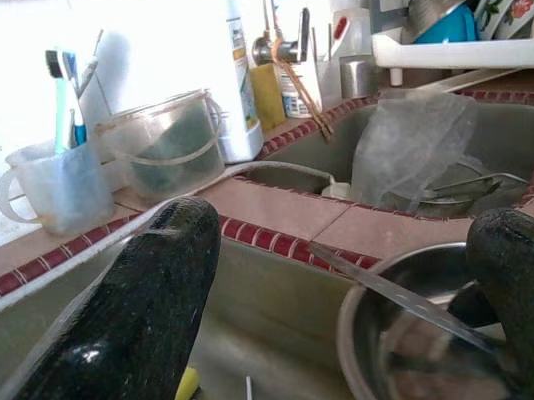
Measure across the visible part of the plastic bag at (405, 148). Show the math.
Physical size ~ 16.3 cm
Opposite edges: (360, 139), (458, 159)
Size in pixels = sqrt((458 - 360)**2 + (159 - 139)**2) = 100 px
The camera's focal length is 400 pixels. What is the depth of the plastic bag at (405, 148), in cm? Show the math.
Distance from the camera = focal length * physical size / size in pixels = 400 * 16.3 / 100 = 65.2 cm
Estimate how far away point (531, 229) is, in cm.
8.5
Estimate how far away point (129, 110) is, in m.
0.468
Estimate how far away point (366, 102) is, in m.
0.734
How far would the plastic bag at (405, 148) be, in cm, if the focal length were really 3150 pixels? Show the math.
Distance from the camera = focal length * physical size / size in pixels = 3150 * 16.3 / 100 = 513.5 cm
